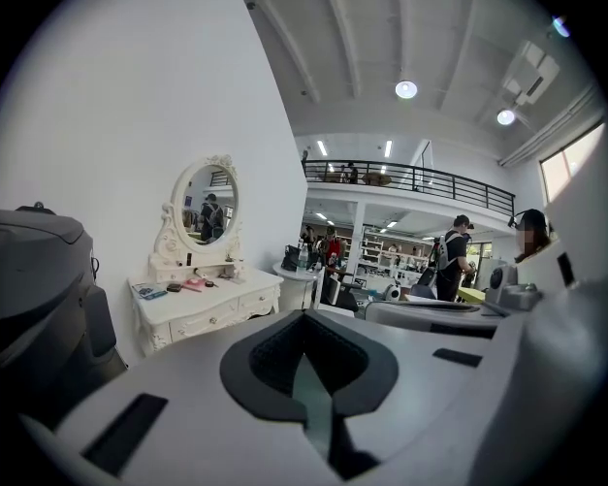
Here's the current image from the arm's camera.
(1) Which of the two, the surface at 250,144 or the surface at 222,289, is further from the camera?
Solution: The surface at 250,144
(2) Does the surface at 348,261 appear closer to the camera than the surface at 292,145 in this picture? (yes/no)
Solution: No
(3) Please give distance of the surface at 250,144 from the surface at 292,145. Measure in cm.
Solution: ~79 cm
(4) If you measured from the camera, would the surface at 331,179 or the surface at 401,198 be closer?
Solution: The surface at 401,198
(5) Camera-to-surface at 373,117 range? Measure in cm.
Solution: ~317 cm
